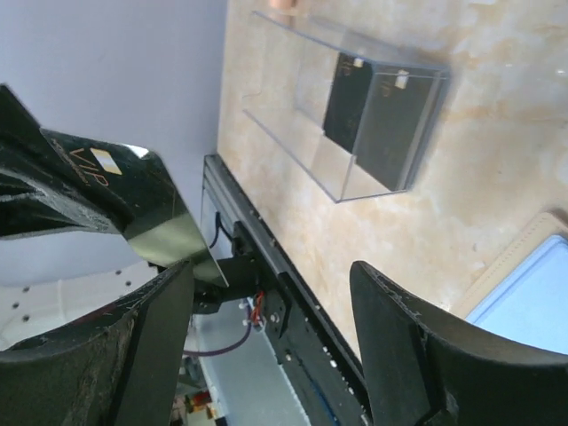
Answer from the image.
Question: camera distance: pixel (x=159, y=145) less than pixel (x=434, y=70)? (yes/no)
Answer: no

Question: I'm trying to tell which is farther from the camera, pixel (x=453, y=31) or pixel (x=401, y=354). Tell me briefly.
Answer: Pixel (x=453, y=31) lies farther out.

Question: Relative to the camera, is pixel (x=25, y=371) farther off than pixel (x=337, y=264)? (yes/no)
Answer: no

Question: How far into the scene is pixel (x=181, y=186), counting from the camera (mm)? Tell me briefly.
Answer: Around 800 mm.

Question: Not the pixel distance, the real one: how far is pixel (x=25, y=371) from pixel (x=181, y=186) (mm)? Tell me briefly.
Answer: My estimate is 776 mm.

Question: Say how far pixel (x=337, y=264) is from pixel (x=434, y=70). In mm, please. Tell me briefly.
Answer: Somewhere around 206 mm.

